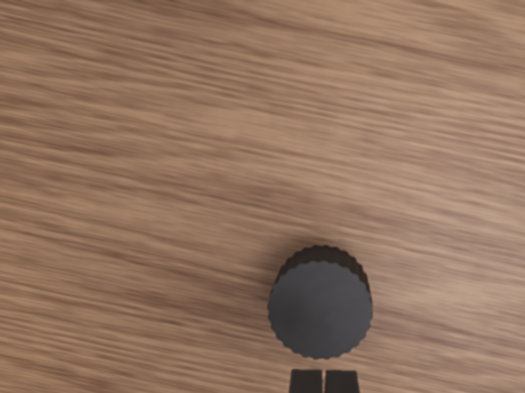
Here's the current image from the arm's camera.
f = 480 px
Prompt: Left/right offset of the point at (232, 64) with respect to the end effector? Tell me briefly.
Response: For the point at (232, 64): 0.026 meters to the left.

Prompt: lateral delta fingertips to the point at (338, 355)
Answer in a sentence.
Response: That's 0.005 meters to the right.

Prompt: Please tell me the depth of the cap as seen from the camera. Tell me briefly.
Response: About 0.138 meters from the camera.

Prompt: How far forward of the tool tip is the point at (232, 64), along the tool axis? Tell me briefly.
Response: Approx. 0.071 meters.

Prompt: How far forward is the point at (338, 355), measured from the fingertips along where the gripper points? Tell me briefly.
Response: Still 0.024 meters.

